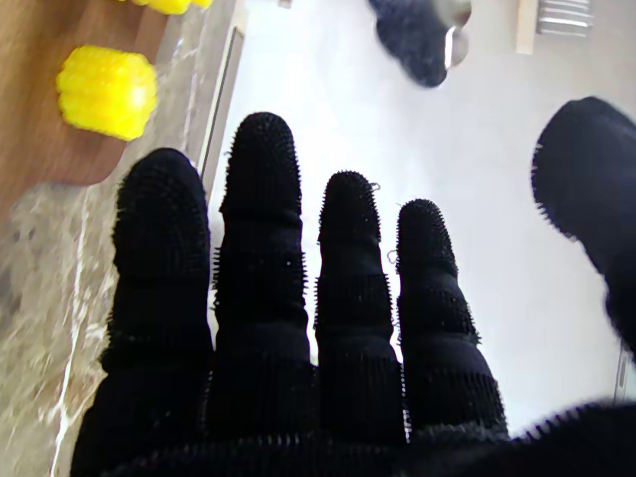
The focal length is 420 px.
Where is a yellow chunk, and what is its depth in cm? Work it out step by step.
Location: (106, 79)
Edges: (95, 131), (117, 51)
Size in the image = √((117 - 95)² + (131 - 51)²) = 83 px
Physical size ≈ 4.5 cm
Depth = focal length · physical size / size in the image = 420 · 4.5 / 83 = 22.8 cm
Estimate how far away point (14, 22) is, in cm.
18.1
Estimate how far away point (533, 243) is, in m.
0.620
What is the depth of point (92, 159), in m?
0.266
